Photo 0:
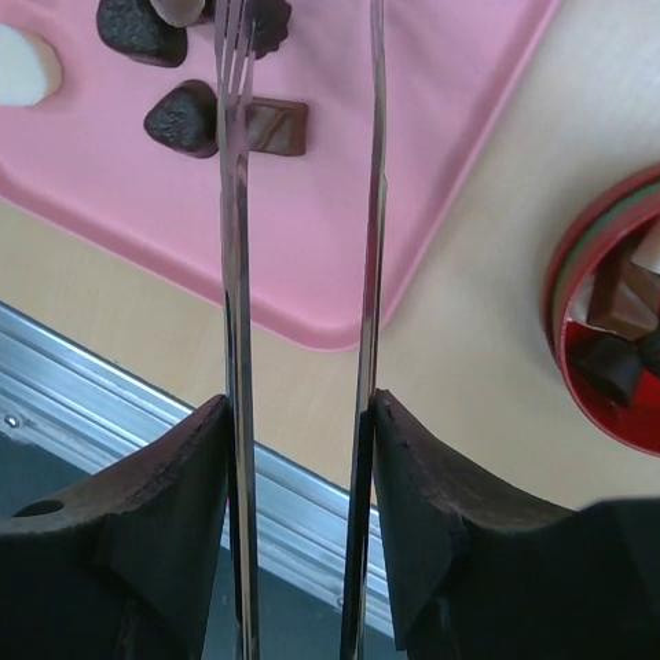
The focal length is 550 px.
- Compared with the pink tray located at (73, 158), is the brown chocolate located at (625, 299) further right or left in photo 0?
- Right.
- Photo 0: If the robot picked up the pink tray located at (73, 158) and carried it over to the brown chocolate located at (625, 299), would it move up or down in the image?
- Down.
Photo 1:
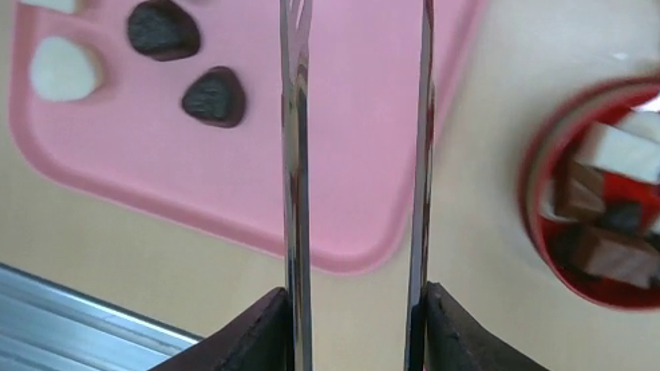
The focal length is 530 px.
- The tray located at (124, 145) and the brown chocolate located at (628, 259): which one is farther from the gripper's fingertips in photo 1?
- The tray.
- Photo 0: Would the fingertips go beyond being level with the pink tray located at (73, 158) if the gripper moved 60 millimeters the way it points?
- No.
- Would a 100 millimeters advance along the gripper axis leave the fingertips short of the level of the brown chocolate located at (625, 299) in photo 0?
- No.
